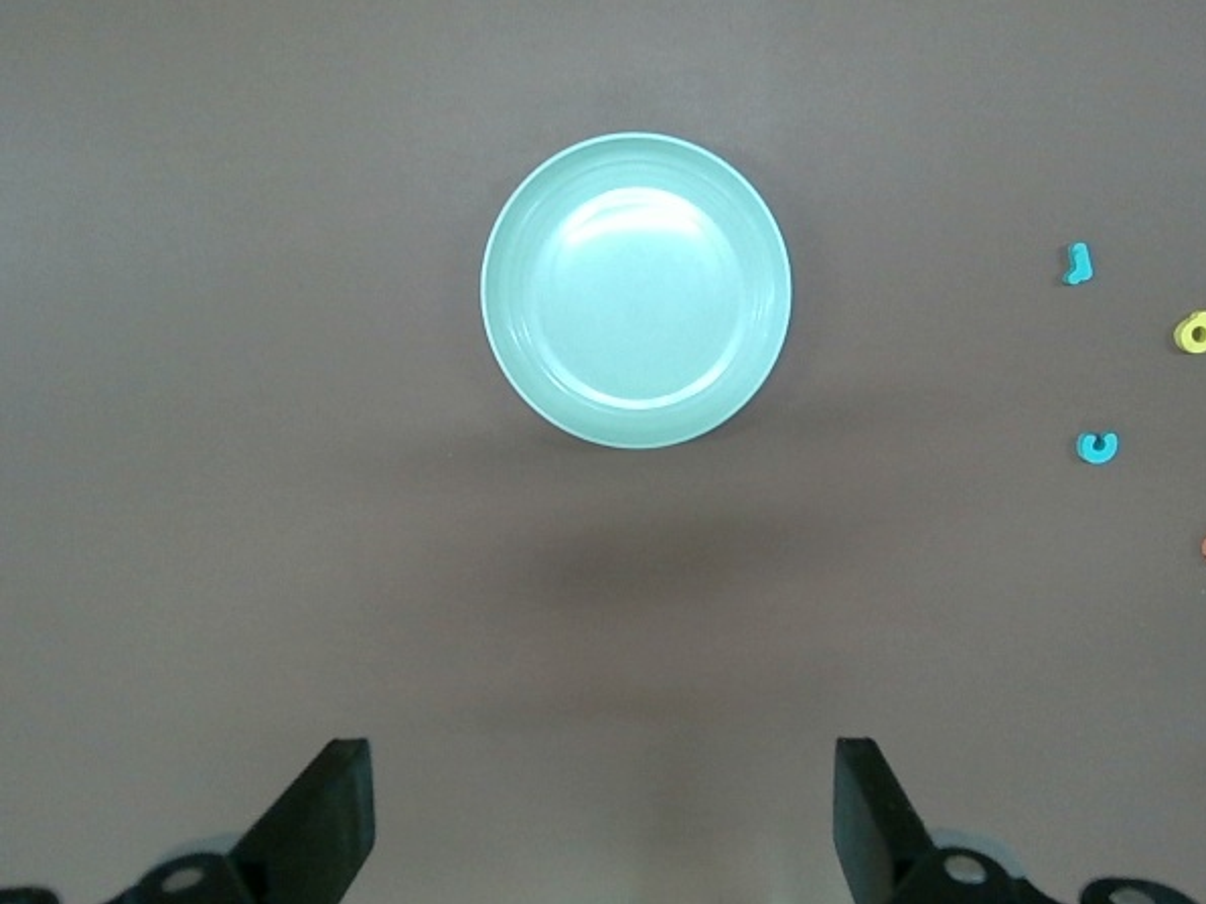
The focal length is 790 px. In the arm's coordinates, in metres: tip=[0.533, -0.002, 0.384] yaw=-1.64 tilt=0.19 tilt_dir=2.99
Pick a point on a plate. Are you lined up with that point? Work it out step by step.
Plate: at (637, 278)
Where the gripper would land: (647, 395)
Offset right in the image ~ -0.005 m
Offset up in the image ~ 0.078 m
Image right, in the arm's axes = (cos(yaw), sin(yaw)) = (cos(-1.64), sin(-1.64)) = (-0.069, -0.998)
Image up, in the arm's axes = (-sin(yaw), cos(yaw)) = (0.998, -0.069)
Move = offset right * image right + offset up * image up = -0.005 * (-0.069, -0.998) + 0.078 * (0.998, -0.069) = (0.078, 0.000) m
Goal = tip + move = (0.533, -0.002) + (0.078, 0.000) = (0.611, -0.002) m
Distance to move = sqrt(0.078**2 + 0.000**2) = 0.078 m
Lined up (within 0.02 m)? 0.078 >= 0.02, so no
